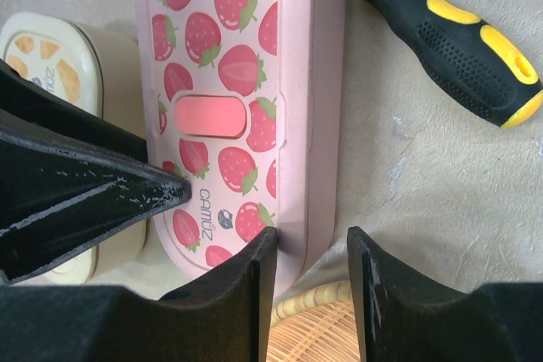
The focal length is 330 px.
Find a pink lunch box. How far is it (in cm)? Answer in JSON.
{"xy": [240, 56], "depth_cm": 14.1}
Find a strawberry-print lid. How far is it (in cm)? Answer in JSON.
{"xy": [211, 44], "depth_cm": 14.7}
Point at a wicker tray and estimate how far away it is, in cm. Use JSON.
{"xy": [314, 332], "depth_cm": 19.4}
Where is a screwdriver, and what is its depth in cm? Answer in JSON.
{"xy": [480, 69], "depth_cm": 12.4}
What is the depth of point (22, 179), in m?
0.125
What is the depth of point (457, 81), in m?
0.129
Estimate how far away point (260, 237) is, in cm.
12.8
